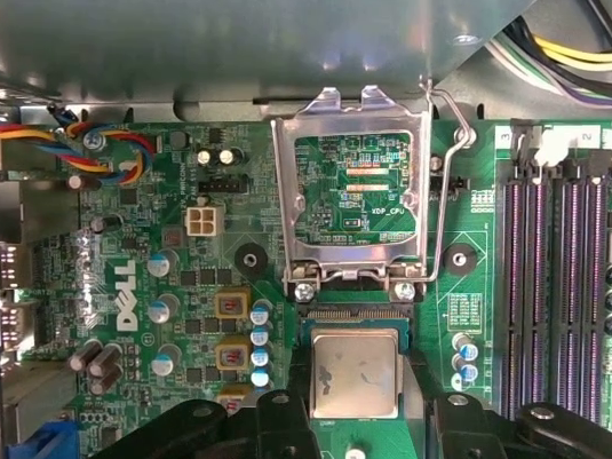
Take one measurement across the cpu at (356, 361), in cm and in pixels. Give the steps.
True span: about 3.2 cm
Opposite edges: (356, 329), (356, 418)
Span in pixels = 418 - 329 = 89 px
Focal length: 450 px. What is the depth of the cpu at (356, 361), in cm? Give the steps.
Distance from the camera = focal length * true span / span in pixels = 450 * 3.2 / 89 = 16.2 cm
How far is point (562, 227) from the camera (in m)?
0.154
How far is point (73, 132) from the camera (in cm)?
14.5
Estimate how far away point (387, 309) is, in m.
0.161
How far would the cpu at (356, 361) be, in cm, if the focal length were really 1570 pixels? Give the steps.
Distance from the camera = focal length * true span / span in pixels = 1570 * 3.2 / 89 = 56.4 cm
